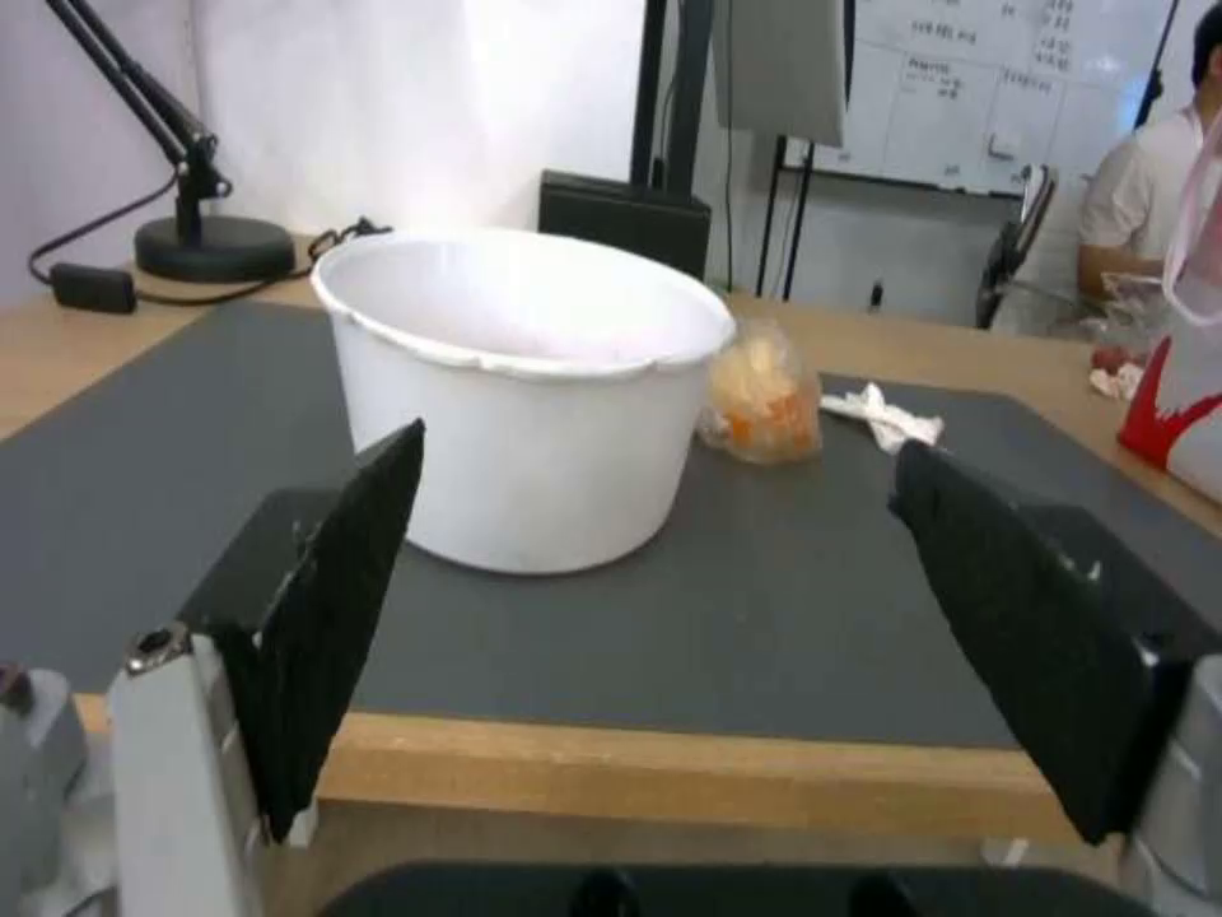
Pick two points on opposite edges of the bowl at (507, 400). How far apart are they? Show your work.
Real size ≈ 17.6 cm
Endpoints: (340, 369), (691, 435)
Apparent size = √((691 - 340)² + (435 - 369)²) = 357 px
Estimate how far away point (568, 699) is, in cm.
25.6
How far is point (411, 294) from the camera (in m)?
0.404
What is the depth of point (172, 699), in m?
0.069
